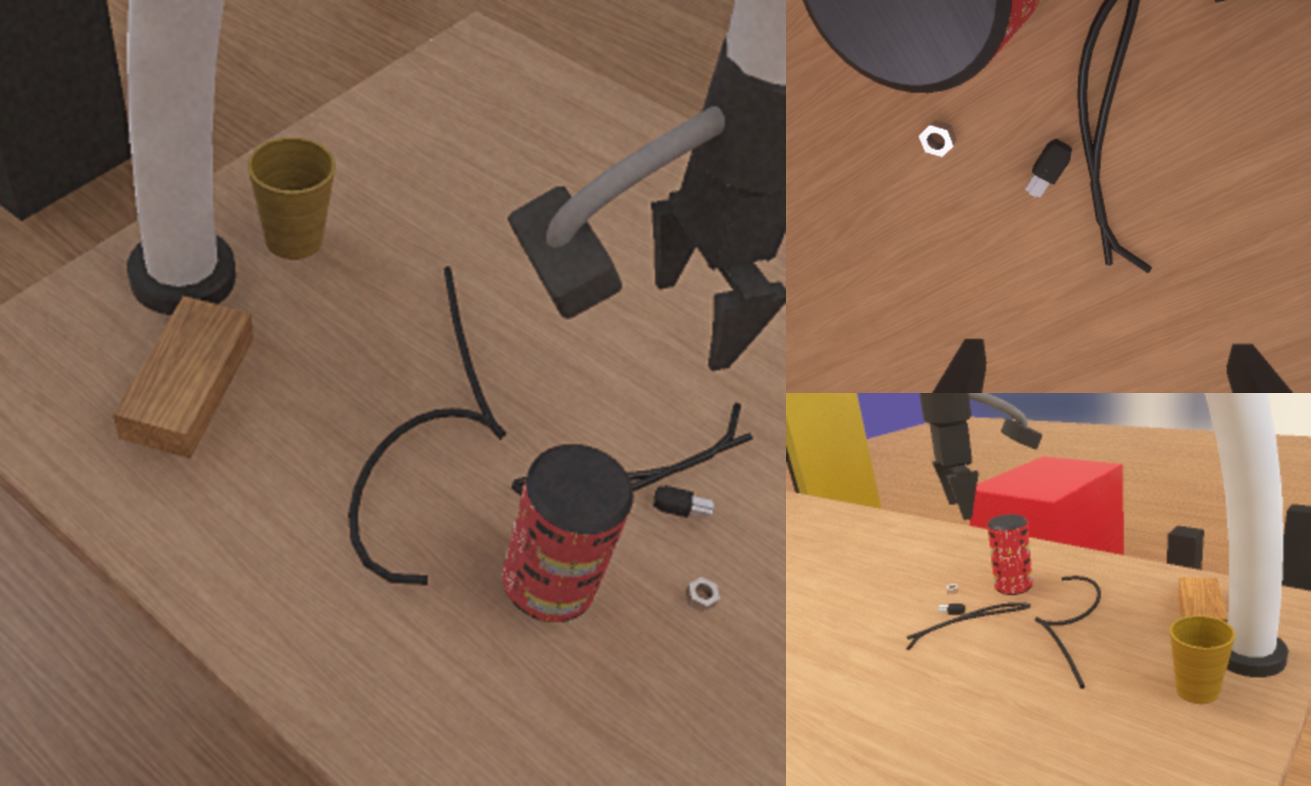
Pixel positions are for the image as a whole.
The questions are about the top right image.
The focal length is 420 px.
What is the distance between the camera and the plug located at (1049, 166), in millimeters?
approximately 270 mm
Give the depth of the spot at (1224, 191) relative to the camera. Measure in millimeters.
approximately 284 mm
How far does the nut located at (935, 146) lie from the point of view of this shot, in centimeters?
approximately 28 cm
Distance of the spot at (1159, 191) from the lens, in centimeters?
approximately 29 cm
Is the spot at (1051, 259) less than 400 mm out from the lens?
yep
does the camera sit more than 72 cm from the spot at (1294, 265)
nope
